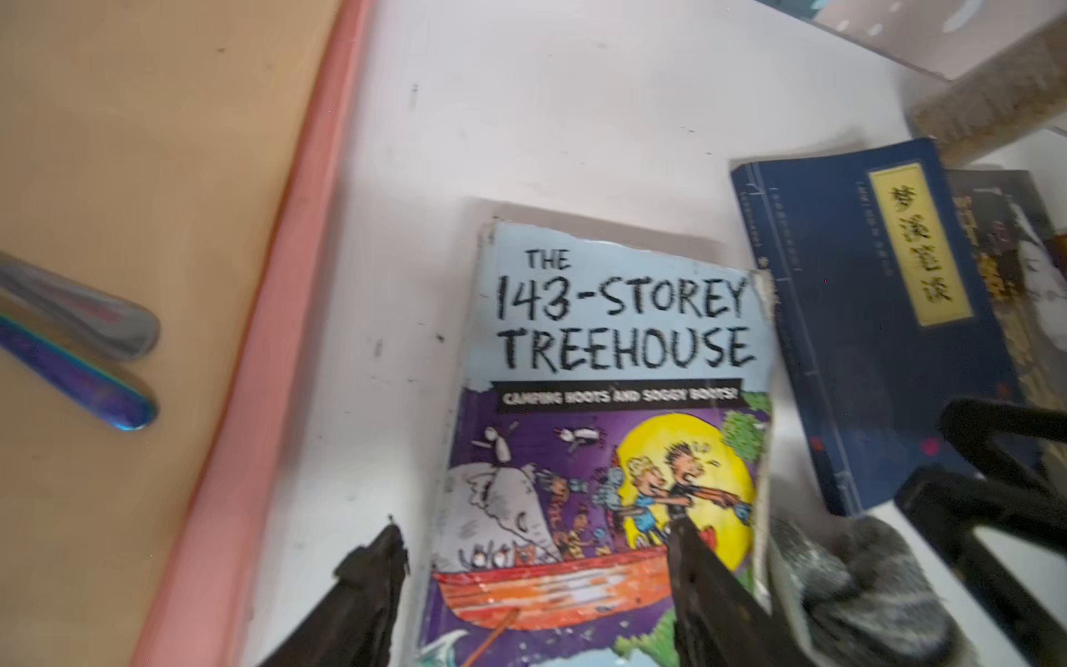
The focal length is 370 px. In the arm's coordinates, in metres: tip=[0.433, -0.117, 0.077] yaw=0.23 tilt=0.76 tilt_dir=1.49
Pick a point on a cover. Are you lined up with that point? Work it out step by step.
Cover: at (613, 422)
Where the gripper would land if it went straight down: (498, 506)
Offset right in the picture: about 0.044 m
Offset up in the picture: about 0.028 m
Picture right, in the arm's axes = (cos(yaw), sin(yaw)) = (cos(0.23), sin(0.23)) = (0.974, 0.228)
Picture up, in the arm's axes = (-sin(yaw), cos(yaw)) = (-0.228, 0.974)
Move = offset right * picture right + offset up * picture up = 0.044 * (0.974, 0.228) + 0.028 * (-0.228, 0.974) = (0.036, 0.037) m
New position = tip + move = (0.433, -0.117) + (0.036, 0.037) = (0.469, -0.080) m
Length of the move = sqrt(0.036^2 + 0.037^2) = 0.052 m
Lined up (within 0.02 m)? 0.052 >= 0.02, so no
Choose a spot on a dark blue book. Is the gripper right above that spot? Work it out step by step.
Dark blue book: at (891, 337)
Where the gripper would land if it went straight down: (498, 506)
Offset right in the picture: about 0.229 m
Offset up in the picture: about 0.073 m
Picture right, in the arm's axes = (cos(yaw), sin(yaw)) = (cos(0.23), sin(0.23)) = (0.974, 0.228)
Picture up, in the arm's axes = (-sin(yaw), cos(yaw)) = (-0.228, 0.974)
Move = offset right * picture right + offset up * picture up = 0.229 * (0.974, 0.228) + 0.073 * (-0.228, 0.974) = (0.206, 0.123) m
New position = tip + move = (0.433, -0.117) + (0.206, 0.123) = (0.639, 0.006) m
Length of the move = sqrt(0.206^2 + 0.123^2) = 0.240 m
Lined up (within 0.02 m)? 0.240 >= 0.02, so no
